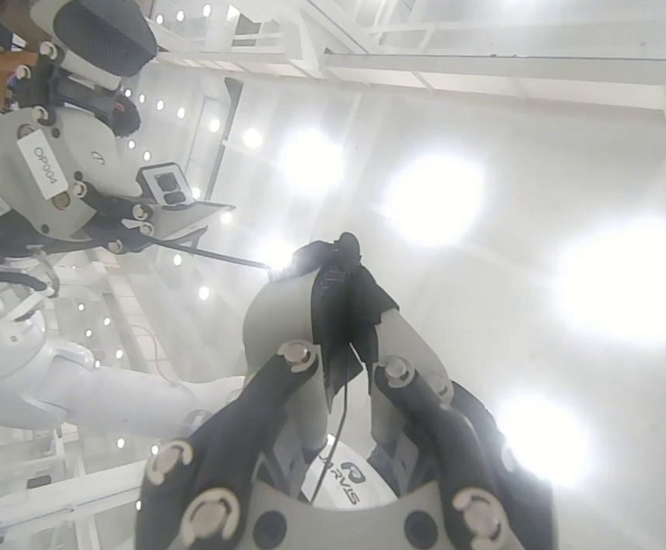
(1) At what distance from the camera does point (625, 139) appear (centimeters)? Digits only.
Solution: 218.3
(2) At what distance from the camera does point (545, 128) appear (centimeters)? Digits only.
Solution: 254.6
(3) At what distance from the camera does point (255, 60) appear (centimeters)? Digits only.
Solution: 464.1
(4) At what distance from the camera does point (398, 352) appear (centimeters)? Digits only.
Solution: 10.4
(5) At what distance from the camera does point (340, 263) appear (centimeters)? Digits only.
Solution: 13.2
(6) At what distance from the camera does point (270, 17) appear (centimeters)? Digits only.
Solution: 313.6
